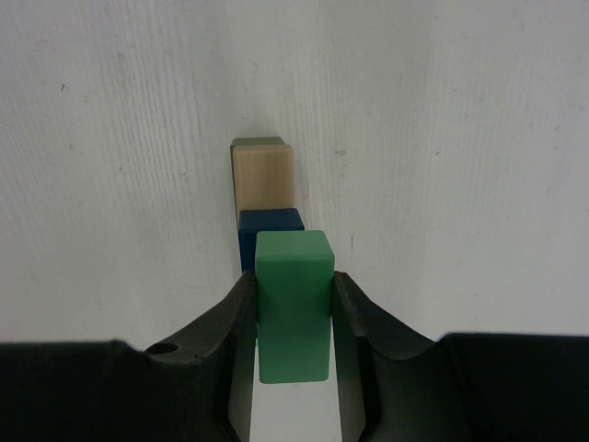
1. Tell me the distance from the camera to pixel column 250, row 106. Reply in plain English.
From the viewpoint of this photo, pixel column 250, row 106 is 20.6 centimeters away.
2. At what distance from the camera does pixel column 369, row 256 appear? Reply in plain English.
The scene depth at pixel column 369, row 256 is 25.1 centimeters.
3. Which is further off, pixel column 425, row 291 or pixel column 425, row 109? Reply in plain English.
When pixel column 425, row 291 and pixel column 425, row 109 are compared by camera distance, the farther is pixel column 425, row 291.
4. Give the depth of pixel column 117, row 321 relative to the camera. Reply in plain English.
The camera sees pixel column 117, row 321 at a depth of 24.4 centimeters.
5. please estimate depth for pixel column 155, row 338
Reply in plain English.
Seen from the camera, pixel column 155, row 338 lies at a depth of 25.2 centimeters.
